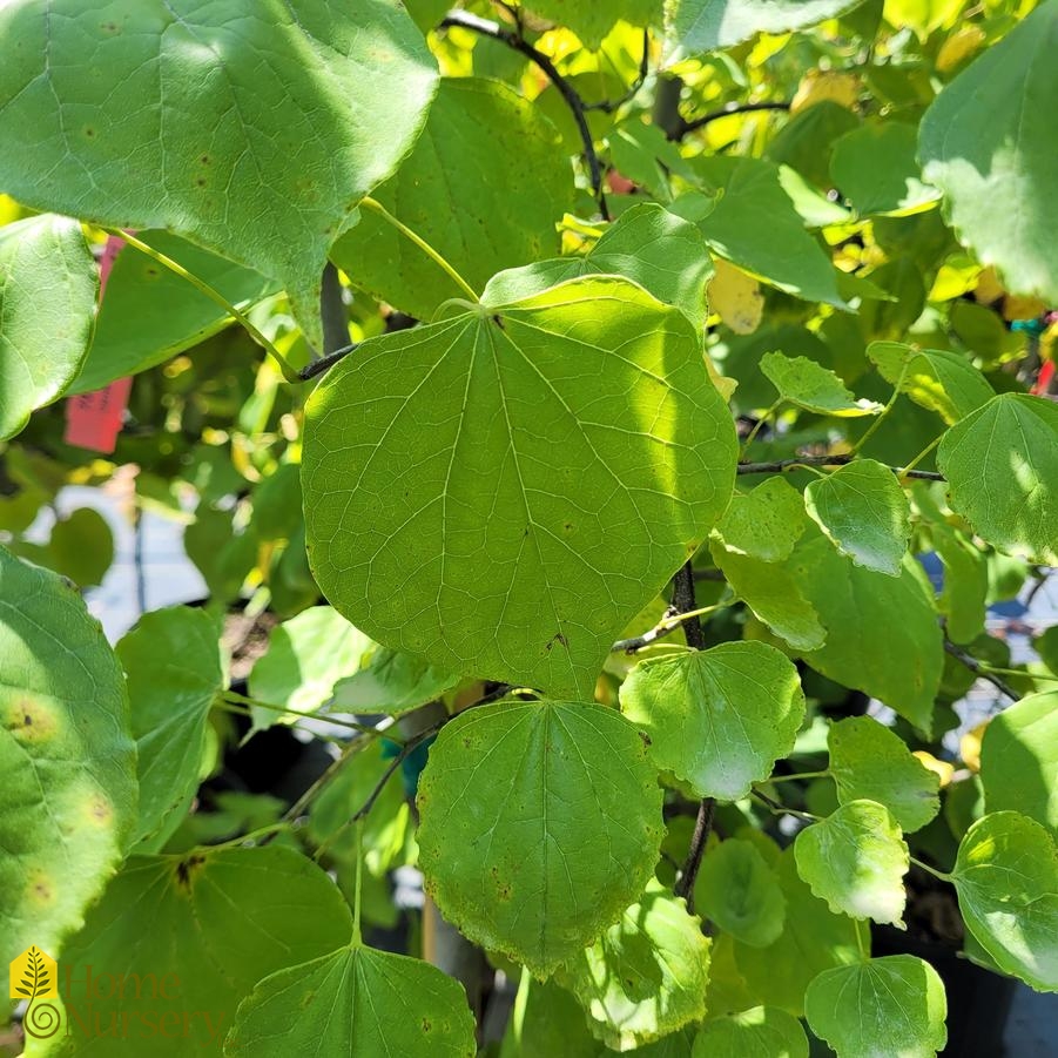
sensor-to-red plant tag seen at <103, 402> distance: 59.2 cm
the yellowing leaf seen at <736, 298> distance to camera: 40.9 cm
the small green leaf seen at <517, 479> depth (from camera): 27.4 cm
